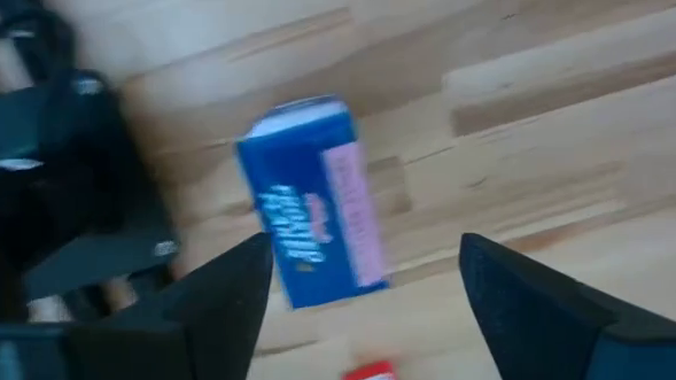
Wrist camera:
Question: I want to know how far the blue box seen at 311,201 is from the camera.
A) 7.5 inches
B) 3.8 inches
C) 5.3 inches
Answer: C

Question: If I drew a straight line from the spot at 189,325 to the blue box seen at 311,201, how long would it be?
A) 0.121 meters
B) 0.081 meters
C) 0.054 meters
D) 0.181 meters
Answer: B

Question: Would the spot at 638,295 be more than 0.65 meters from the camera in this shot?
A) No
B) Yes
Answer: A

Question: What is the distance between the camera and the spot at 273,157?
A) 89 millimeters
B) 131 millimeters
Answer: B

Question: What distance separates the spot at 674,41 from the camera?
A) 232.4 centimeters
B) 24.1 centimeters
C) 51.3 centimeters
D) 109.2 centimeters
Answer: B

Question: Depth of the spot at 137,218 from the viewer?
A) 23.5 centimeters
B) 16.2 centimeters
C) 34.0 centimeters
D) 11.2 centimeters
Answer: A

